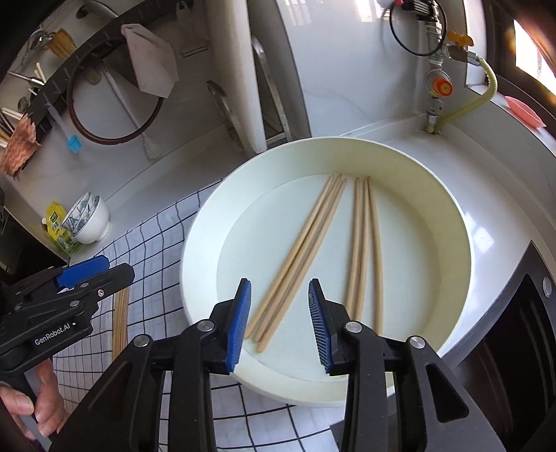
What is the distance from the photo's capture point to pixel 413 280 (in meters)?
0.186

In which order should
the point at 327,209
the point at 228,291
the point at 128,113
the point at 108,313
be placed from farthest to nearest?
the point at 128,113 → the point at 108,313 → the point at 327,209 → the point at 228,291

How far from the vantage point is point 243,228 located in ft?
0.910

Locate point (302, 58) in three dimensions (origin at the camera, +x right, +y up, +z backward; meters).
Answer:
(0.029, 0.228, -0.200)

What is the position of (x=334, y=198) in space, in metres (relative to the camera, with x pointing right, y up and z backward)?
(0.071, 0.049, -0.264)

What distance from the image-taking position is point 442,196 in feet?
0.576

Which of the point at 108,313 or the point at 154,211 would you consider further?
the point at 154,211

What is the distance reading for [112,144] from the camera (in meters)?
0.316

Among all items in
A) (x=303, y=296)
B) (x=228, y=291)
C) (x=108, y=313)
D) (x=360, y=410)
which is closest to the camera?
(x=360, y=410)

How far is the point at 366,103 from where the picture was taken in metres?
0.281

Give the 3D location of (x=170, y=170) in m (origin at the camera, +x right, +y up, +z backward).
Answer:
(-0.283, 0.175, -0.488)

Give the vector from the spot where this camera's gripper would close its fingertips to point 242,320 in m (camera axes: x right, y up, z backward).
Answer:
(-0.017, 0.001, 0.042)

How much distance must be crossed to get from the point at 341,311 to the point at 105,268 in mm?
211

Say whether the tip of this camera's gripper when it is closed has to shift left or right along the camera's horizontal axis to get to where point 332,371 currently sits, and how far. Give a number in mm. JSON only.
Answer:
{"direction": "right", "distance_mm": 17}

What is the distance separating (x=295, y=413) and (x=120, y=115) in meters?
0.621

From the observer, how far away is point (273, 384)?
141 millimetres

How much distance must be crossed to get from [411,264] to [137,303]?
395 mm

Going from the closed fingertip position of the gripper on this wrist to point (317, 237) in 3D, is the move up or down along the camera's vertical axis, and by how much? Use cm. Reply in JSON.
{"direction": "up", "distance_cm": 3.6}

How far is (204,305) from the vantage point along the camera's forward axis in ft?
0.652

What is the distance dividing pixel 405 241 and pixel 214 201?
229 mm

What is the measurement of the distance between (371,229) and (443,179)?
7.61 inches

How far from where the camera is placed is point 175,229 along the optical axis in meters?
0.345

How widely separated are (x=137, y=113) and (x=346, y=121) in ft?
1.457

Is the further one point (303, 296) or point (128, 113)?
point (128, 113)

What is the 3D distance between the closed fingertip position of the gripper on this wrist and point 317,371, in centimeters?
9.9

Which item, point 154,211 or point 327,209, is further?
point 154,211

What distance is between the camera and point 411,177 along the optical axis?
0.700 ft
